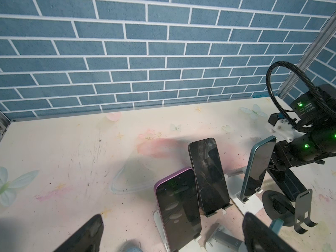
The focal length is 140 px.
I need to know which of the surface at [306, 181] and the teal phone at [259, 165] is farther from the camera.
the surface at [306, 181]
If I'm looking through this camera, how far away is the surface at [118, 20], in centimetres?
40.5 centimetres
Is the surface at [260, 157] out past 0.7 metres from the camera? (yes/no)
no
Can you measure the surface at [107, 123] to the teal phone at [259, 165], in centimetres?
47.4 centimetres
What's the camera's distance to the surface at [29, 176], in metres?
0.367 metres
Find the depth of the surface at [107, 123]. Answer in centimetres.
51.0 centimetres
